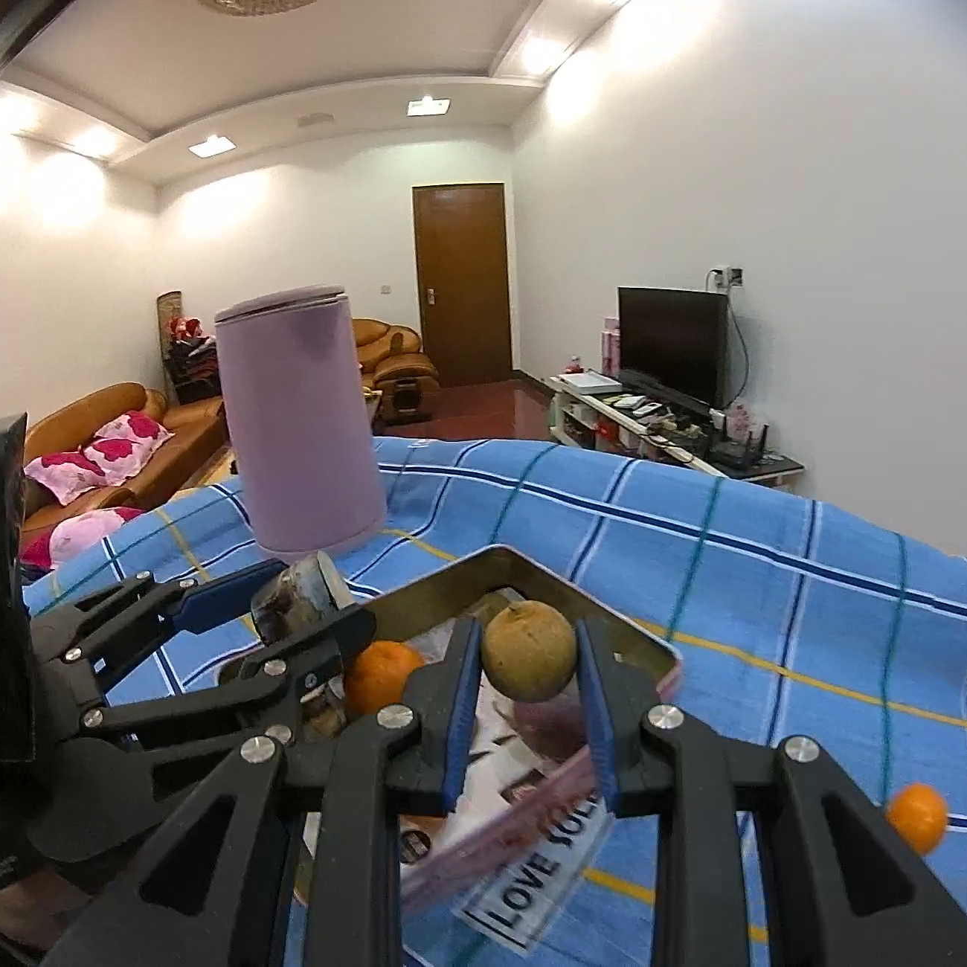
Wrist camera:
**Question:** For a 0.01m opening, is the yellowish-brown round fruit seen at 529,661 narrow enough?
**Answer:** No

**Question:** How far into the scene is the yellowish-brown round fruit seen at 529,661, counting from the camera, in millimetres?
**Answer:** 104mm

